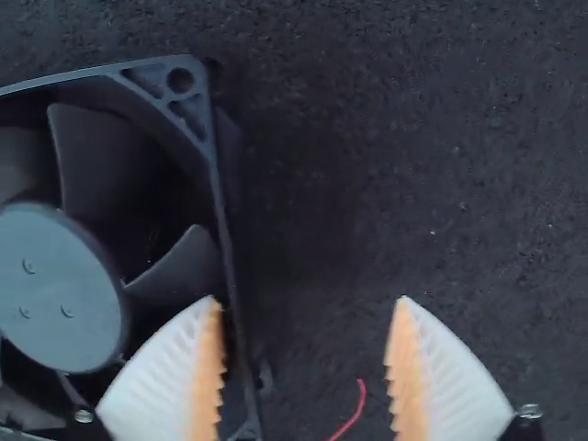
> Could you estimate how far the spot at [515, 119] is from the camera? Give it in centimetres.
Maybe 10.9 centimetres.
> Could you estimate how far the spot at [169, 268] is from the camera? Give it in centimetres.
I'd estimate 9.4 centimetres.
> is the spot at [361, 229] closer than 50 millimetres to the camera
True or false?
False
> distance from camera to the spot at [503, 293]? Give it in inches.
I'd say 4.9 inches.
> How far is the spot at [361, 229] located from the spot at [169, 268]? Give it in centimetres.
~4.8 centimetres
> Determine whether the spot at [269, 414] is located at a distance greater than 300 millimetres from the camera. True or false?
False
